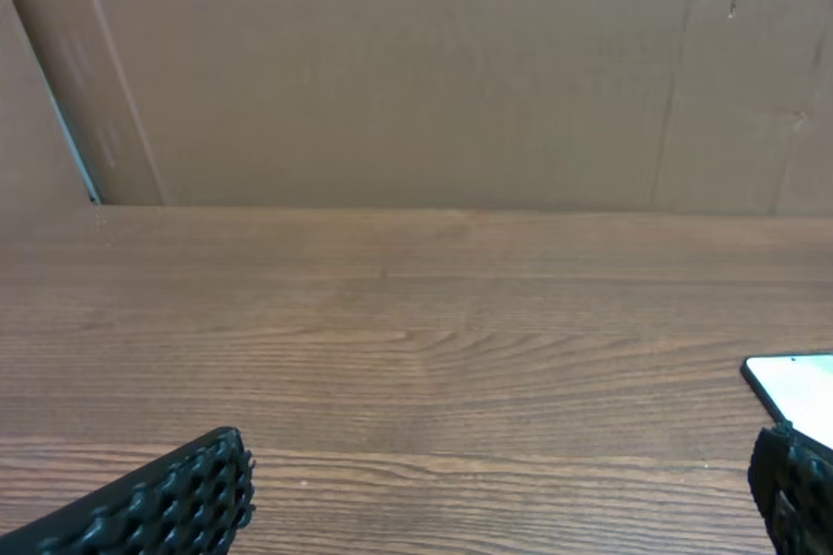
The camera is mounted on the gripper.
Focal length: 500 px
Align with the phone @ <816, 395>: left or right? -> right
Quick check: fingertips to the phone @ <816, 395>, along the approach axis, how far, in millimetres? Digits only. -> 192
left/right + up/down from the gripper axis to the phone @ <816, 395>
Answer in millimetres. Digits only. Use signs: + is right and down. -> 217, 143
